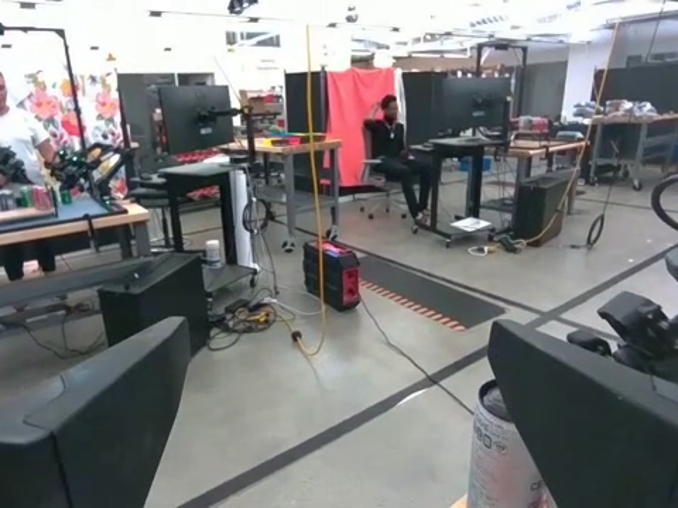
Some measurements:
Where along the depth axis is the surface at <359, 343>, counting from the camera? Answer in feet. 9.0
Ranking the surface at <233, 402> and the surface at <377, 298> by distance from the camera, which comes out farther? surface at <377, 298>
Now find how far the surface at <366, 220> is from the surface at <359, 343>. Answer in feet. 8.8
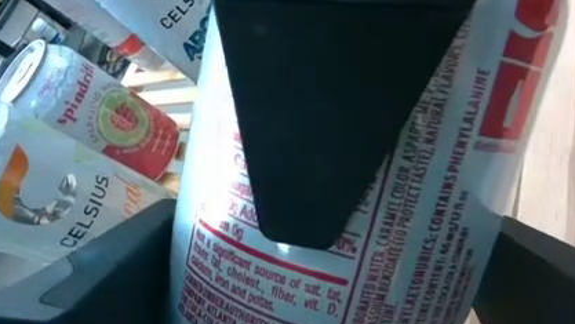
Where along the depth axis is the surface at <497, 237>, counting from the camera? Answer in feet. 0.3
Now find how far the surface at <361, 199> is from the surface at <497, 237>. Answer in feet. 0.1
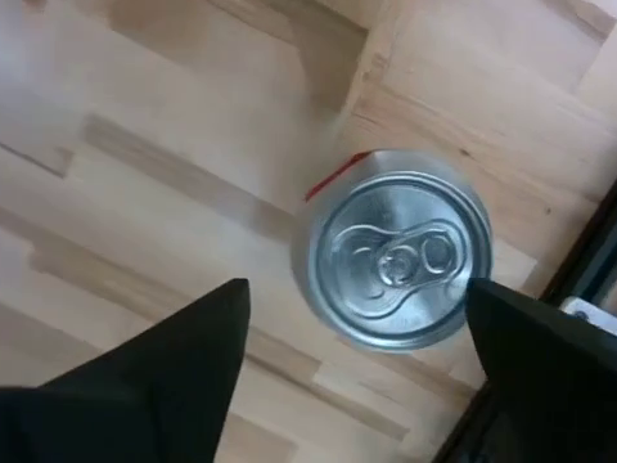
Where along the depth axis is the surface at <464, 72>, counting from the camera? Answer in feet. 0.7
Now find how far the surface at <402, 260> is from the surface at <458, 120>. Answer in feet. 0.4
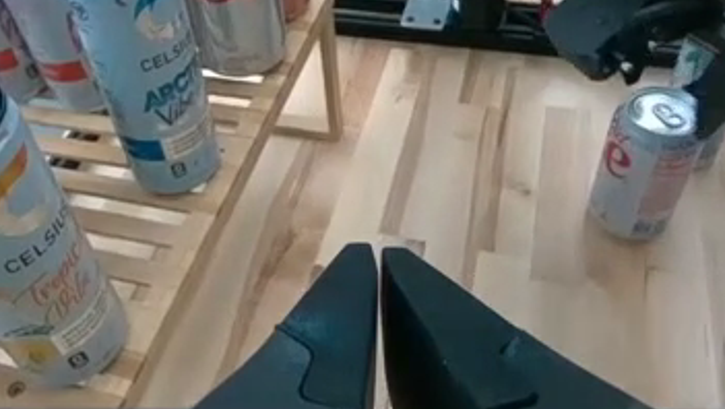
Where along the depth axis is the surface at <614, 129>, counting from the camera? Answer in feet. 1.7
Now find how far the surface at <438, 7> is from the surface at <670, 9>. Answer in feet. 1.4
